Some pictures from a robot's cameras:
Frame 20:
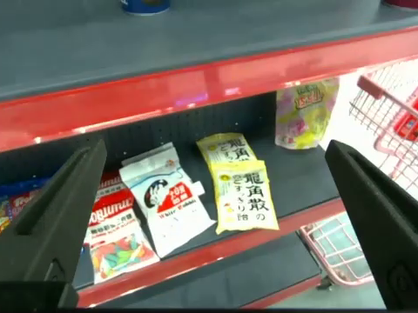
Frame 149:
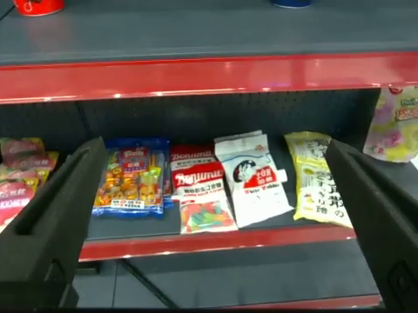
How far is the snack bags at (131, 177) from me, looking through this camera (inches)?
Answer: approximately 27.1in
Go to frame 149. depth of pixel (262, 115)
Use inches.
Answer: approximately 31.1in
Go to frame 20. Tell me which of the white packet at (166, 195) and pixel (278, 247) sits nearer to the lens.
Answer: the white packet at (166, 195)
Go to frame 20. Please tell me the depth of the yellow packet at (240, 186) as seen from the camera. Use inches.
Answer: approximately 26.6in
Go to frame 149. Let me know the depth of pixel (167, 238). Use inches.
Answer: approximately 24.4in
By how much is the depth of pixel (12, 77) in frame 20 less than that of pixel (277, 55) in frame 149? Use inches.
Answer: 3.0in
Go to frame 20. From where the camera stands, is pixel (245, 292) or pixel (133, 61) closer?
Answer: pixel (133, 61)
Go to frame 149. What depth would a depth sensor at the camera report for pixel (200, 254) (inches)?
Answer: approximately 39.3in
